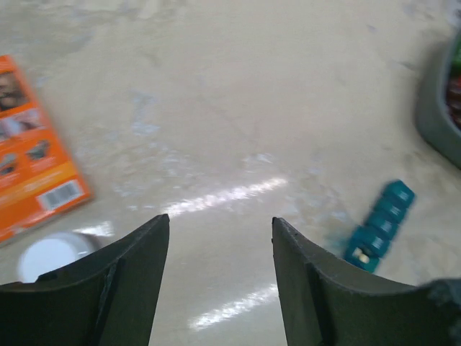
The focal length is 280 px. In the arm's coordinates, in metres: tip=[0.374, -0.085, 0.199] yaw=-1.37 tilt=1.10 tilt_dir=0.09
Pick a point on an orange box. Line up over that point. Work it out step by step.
Orange box: at (32, 154)
Spot straight below the gripper: (188, 235)
Gap right in the picture: about -0.160 m
Gap up in the picture: about 0.074 m
Picture right, in the arm's axes = (cos(yaw), sin(yaw)) = (cos(-1.37), sin(-1.37)) = (0.199, -0.980)
Picture up, in the arm's axes = (-sin(yaw), cos(yaw)) = (0.980, 0.199)
Move = gap right * picture right + gap up * picture up = -0.160 * (0.199, -0.980) + 0.074 * (0.980, 0.199) = (0.041, 0.172) m
Target = tip + move = (0.374, -0.085) + (0.041, 0.172) = (0.415, 0.087) m
Length of the move = sqrt(0.041^2 + 0.172^2) = 0.177 m
Lined up already (within 0.02 m)? 0.177 >= 0.02, so no
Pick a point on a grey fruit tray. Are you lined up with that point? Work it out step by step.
Grey fruit tray: at (433, 108)
Spot straight below the gripper: (188, 235)
Gap right in the picture: about 0.349 m
Gap up in the picture: about 0.187 m
Picture right, in the arm's axes = (cos(yaw), sin(yaw)) = (cos(-1.37), sin(-1.37)) = (0.199, -0.980)
Picture up, in the arm's axes = (-sin(yaw), cos(yaw)) = (0.980, 0.199)
Move = gap right * picture right + gap up * picture up = 0.349 * (0.199, -0.980) + 0.187 * (0.980, 0.199) = (0.253, -0.305) m
Target = tip + move = (0.374, -0.085) + (0.253, -0.305) = (0.627, -0.390) m
Length of the move = sqrt(0.253^2 + (-0.305)^2) = 0.396 m
Lined up (within 0.02 m)? 0.396 >= 0.02, so no
